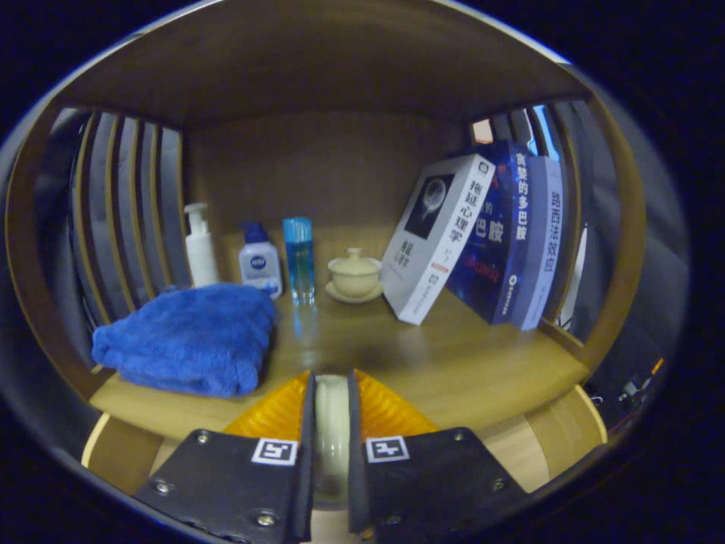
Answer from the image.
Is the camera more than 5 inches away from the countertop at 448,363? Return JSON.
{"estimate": true}
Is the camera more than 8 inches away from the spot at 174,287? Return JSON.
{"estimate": true}
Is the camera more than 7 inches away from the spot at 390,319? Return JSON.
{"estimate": true}
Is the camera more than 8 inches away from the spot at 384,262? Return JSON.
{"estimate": true}
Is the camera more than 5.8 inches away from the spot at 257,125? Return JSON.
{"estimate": true}
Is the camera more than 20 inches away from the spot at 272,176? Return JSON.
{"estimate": false}
